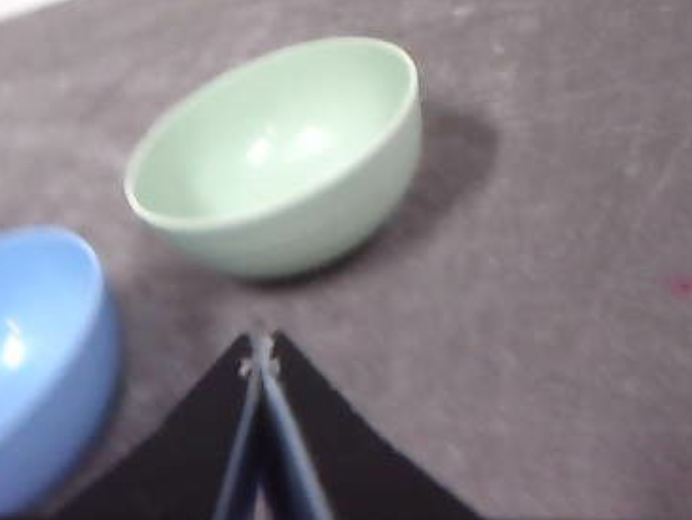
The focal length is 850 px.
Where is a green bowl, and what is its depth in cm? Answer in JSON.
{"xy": [277, 166], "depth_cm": 43.3}
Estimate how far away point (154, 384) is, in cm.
35.6
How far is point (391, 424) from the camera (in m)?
0.286
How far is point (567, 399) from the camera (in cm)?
26.7
